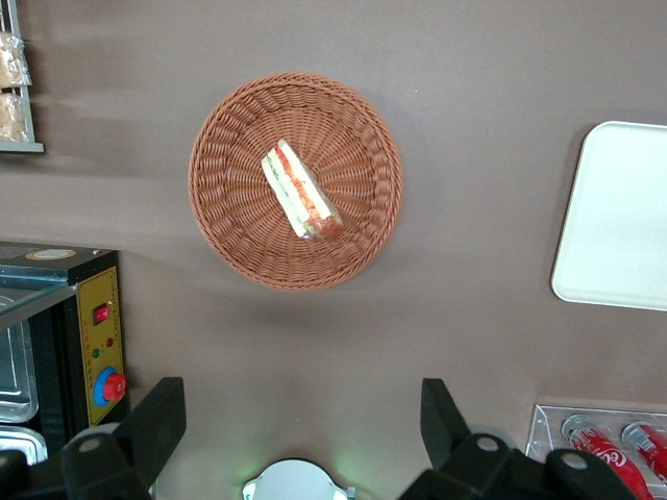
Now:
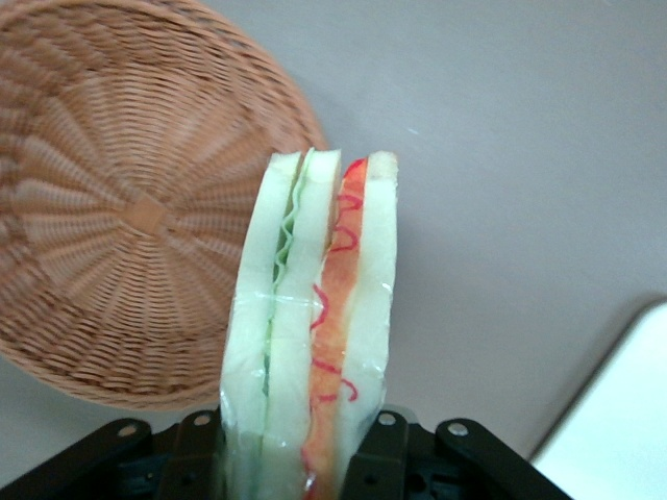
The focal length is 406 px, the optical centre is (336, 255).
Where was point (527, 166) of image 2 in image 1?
[484, 84]
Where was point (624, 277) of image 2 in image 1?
[565, 123]
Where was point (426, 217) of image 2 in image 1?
[440, 133]
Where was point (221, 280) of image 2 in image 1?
[344, 208]
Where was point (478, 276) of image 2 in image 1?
[481, 154]
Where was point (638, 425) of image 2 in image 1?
[611, 206]
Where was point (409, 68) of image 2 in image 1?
[401, 60]
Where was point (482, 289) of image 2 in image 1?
[486, 161]
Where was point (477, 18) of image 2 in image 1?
[427, 21]
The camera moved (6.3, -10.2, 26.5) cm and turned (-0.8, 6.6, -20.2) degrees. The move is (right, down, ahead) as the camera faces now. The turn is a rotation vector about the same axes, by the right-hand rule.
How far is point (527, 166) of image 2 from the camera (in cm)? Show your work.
Match in image 1: (484, 84)
Lens distortion: small
Corrected for the turn = (484, 84) rotated by (0.8, -6.6, 20.2) degrees = (483, 136)
Parallax in x = 483 - 527 = -44 px
Pixels from centre = 483 - 336 = 147 px
Depth = (focal length * move right - pixels from centre * move ahead) / parallax = (406 * 6.3 - 147 * 26.5) / (-44) = (2557.8 - 3895.5) / (-44) = -1337.7 / (-44) = 30.4 cm
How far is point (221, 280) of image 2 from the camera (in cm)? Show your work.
Match in image 1: (344, 208)
Lens distortion: small
Corrected for the turn = (344, 208) rotated by (0.8, -6.6, 20.2) degrees = (315, 200)
Parallax in x = 315 - 221 = 94 px
Pixels from centre = 315 - 336 = -21 px
Depth = (focal length * move right - pixels from centre * move ahead) / parallax = (406 * 6.3 - (-21) * 26.5) / 94 = (2557.8 - (-556.5)) / 94 = 3114.3 / 94 = 33.1 cm
